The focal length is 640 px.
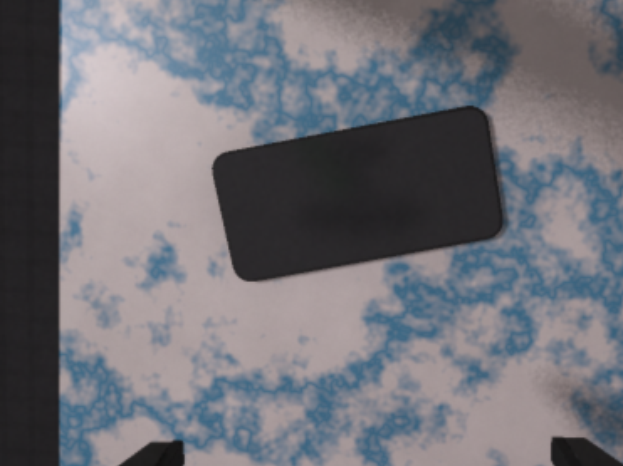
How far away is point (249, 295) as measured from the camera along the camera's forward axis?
342 millimetres

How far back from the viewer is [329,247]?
1.074 feet

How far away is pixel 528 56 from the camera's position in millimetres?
316

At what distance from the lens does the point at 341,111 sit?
1.071 ft

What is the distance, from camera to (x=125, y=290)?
1.138 ft

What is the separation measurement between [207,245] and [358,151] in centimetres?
9.4

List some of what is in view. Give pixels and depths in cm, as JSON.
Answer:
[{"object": "phone", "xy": [360, 193], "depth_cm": 32.3}]

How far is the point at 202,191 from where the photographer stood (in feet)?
1.10

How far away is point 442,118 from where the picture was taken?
1.033 ft

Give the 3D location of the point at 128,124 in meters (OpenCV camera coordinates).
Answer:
(-0.093, -0.055, 0.335)

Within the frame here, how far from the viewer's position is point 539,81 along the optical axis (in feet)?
1.04

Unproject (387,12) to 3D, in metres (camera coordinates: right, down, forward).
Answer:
(0.038, -0.109, 0.319)
